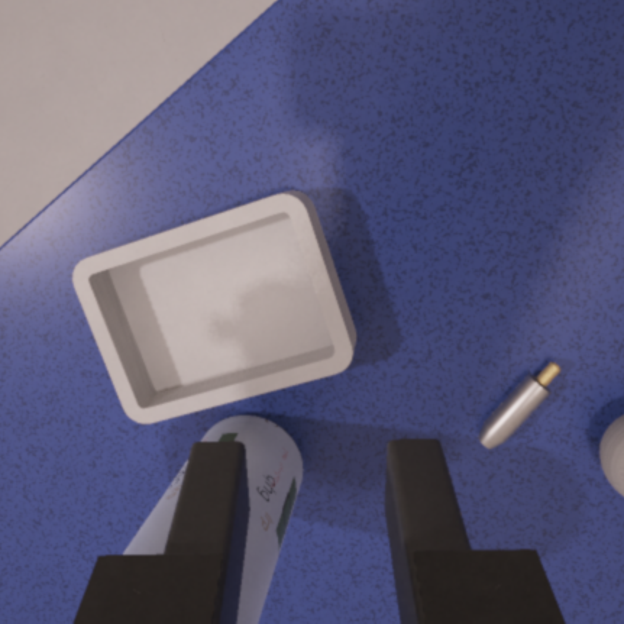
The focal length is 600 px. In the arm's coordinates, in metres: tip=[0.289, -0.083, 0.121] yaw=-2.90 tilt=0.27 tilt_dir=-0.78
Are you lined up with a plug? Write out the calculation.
Plug: pixel (517, 407)
Going straight down, the gripper lands at: (358, 318)
Error right in the image ≈ 0.070 m
Error up in the image ≈ -0.036 m
Image right, in the arm's axes = (cos(yaw), sin(yaw)) = (cos(-2.90), sin(-2.90)) = (-0.971, -0.239)
Image up, in the arm's axes = (-sin(yaw), cos(yaw)) = (0.239, -0.971)
Move = error right × image right + error up × image up = 0.070 × (-0.971, -0.239) + (-0.036) × (0.239, -0.971) = (-0.077, 0.018) m
Target = tip + move = (0.289, -0.083) + (-0.077, 0.018) = (0.212, -0.065) m
Distance to move = √((-0.077)² + 0.018²) = 0.079 m
Lined up (within 0.02 m)? 0.079 ≥ 0.02, so no
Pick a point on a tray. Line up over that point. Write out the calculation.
Tray: pixel (219, 309)
Going straight down, the gripper lands at: (358, 318)
Error right in the image ≈ -0.065 m
Error up in the image ≈ 0.003 m
Image right, in the arm's axes = (cos(yaw), sin(yaw)) = (cos(-2.90), sin(-2.90)) = (-0.971, -0.239)
Image up, in the arm's axes = (-sin(yaw), cos(yaw)) = (0.239, -0.971)
Move = error right × image right + error up × image up = -0.065 × (-0.971, -0.239) + 0.003 × (0.239, -0.971) = (0.064, 0.013) m
Target = tip + move = (0.289, -0.083) + (0.064, 0.013) = (0.353, -0.070) m
Distance to move = √(0.064² + 0.013²) = 0.065 m
Lined up to begin with (within 0.02 m)? 0.065 ≥ 0.02, so no
